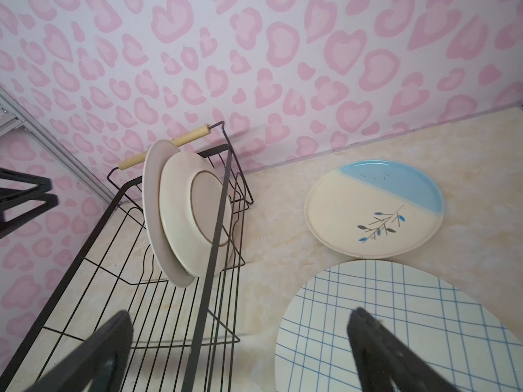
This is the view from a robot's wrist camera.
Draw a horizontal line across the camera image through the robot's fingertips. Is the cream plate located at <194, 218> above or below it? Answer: above
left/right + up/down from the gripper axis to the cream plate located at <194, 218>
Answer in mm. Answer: 64 left / 94 down
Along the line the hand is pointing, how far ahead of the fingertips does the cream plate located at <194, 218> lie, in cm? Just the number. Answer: 23.1
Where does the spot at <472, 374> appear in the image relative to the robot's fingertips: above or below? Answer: below
